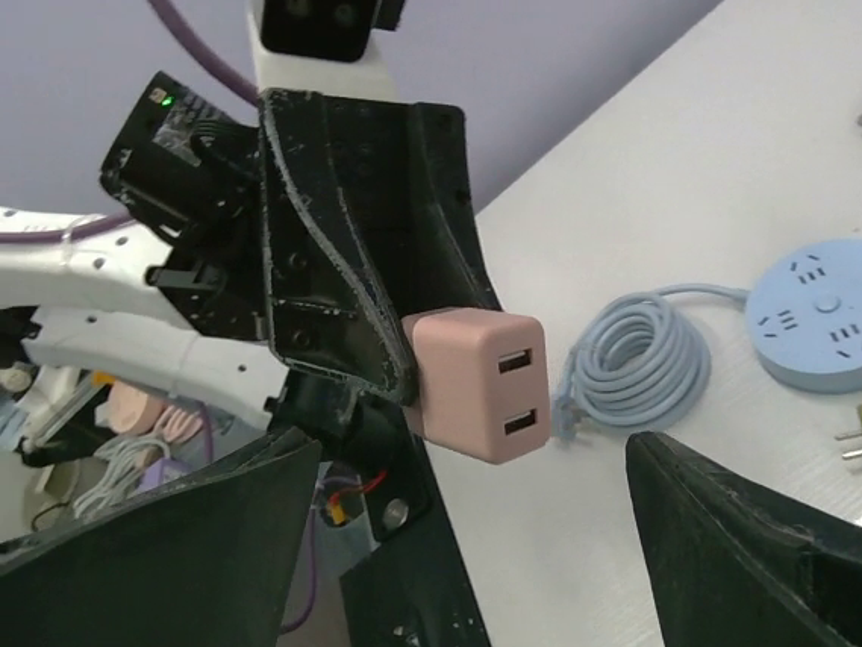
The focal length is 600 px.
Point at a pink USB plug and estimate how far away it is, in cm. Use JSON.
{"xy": [482, 408], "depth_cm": 15.8}
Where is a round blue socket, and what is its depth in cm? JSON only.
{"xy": [837, 314], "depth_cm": 39.0}
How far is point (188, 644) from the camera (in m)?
0.083
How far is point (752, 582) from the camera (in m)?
0.079
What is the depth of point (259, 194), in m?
0.287
